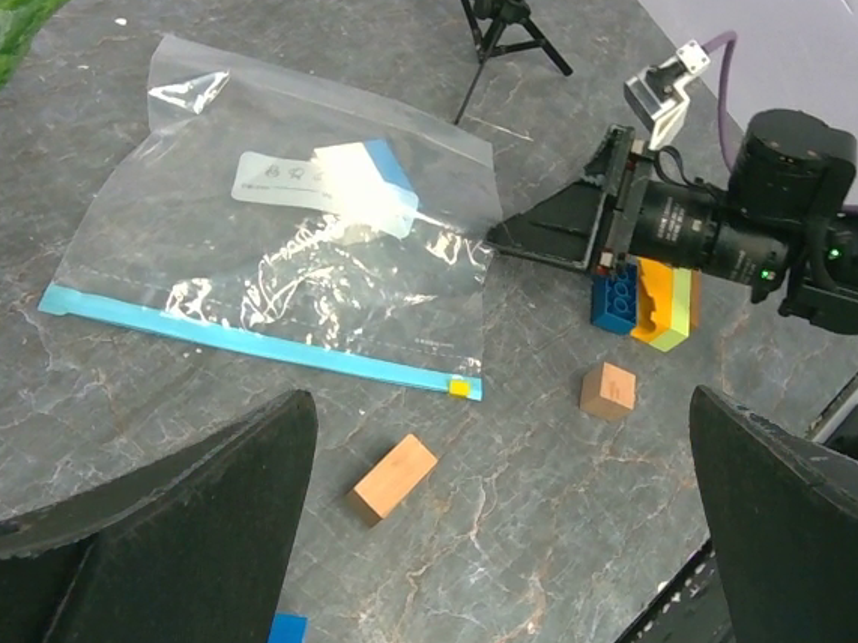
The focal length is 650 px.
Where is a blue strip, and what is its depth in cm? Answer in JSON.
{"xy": [65, 299], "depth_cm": 36.3}
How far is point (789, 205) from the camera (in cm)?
41.1
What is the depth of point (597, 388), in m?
0.48
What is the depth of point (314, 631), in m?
0.34
